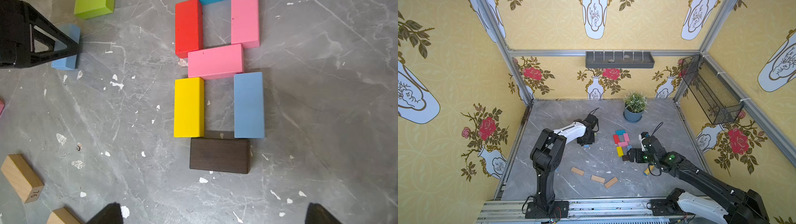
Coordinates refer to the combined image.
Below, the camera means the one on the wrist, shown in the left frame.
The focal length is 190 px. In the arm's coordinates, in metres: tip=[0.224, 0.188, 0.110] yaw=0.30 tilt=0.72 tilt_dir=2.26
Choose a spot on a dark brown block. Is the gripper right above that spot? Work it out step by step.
Dark brown block: at (219, 155)
Spot straight below the gripper: (242, 180)
Offset right in the picture ~ -0.020 m
Offset up in the picture ~ 0.022 m
Picture right, in the arm's axes = (cos(yaw), sin(yaw)) = (cos(0.30), sin(0.30)) = (0.955, 0.296)
Picture up, in the arm's axes = (-sin(yaw), cos(yaw)) = (-0.296, 0.955)
Move = offset right * picture right + offset up * picture up = -0.020 * (0.955, 0.296) + 0.022 * (-0.296, 0.955) = (-0.026, 0.015) m
Target = tip + move = (0.224, 0.188) + (-0.026, 0.015) = (0.198, 0.203) m
Length of the move = sqrt((-0.026)**2 + 0.015**2) = 0.030 m
Lined up (within 0.02 m)? 0.030 >= 0.02, so no
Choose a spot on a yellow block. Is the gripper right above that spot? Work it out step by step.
Yellow block: at (188, 107)
Spot straight below the gripper: (242, 180)
Offset right in the picture ~ -0.052 m
Offset up in the picture ~ 0.067 m
Picture right, in the arm's axes = (cos(yaw), sin(yaw)) = (cos(0.30), sin(0.30)) = (0.955, 0.296)
Picture up, in the arm's axes = (-sin(yaw), cos(yaw)) = (-0.296, 0.955)
Move = offset right * picture right + offset up * picture up = -0.052 * (0.955, 0.296) + 0.067 * (-0.296, 0.955) = (-0.069, 0.049) m
Target = tip + move = (0.224, 0.188) + (-0.069, 0.049) = (0.155, 0.237) m
Length of the move = sqrt((-0.069)**2 + 0.049**2) = 0.085 m
Lined up (within 0.02 m)? 0.085 >= 0.02, so no
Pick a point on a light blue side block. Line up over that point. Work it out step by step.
Light blue side block: at (249, 106)
Spot straight below the gripper: (242, 180)
Offset right in the picture ~ 0.010 m
Offset up in the picture ~ 0.066 m
Picture right, in the arm's axes = (cos(yaw), sin(yaw)) = (cos(0.30), sin(0.30)) = (0.955, 0.296)
Picture up, in the arm's axes = (-sin(yaw), cos(yaw)) = (-0.296, 0.955)
Move = offset right * picture right + offset up * picture up = 0.010 * (0.955, 0.296) + 0.066 * (-0.296, 0.955) = (-0.010, 0.066) m
Target = tip + move = (0.224, 0.188) + (-0.010, 0.066) = (0.214, 0.254) m
Length of the move = sqrt((-0.010)**2 + 0.066**2) = 0.067 m
Lined up before moving (within 0.02 m)? 0.067 >= 0.02, so no
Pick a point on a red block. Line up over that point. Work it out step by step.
Red block: at (188, 27)
Spot straight below the gripper: (242, 180)
Offset right in the picture ~ -0.056 m
Offset up in the picture ~ 0.153 m
Picture right, in the arm's axes = (cos(yaw), sin(yaw)) = (cos(0.30), sin(0.30)) = (0.955, 0.296)
Picture up, in the arm's axes = (-sin(yaw), cos(yaw)) = (-0.296, 0.955)
Move = offset right * picture right + offset up * picture up = -0.056 * (0.955, 0.296) + 0.153 * (-0.296, 0.955) = (-0.099, 0.130) m
Target = tip + move = (0.224, 0.188) + (-0.099, 0.130) = (0.125, 0.318) m
Length of the move = sqrt((-0.099)**2 + 0.130**2) = 0.163 m
Lined up before moving (within 0.02 m)? 0.163 >= 0.02, so no
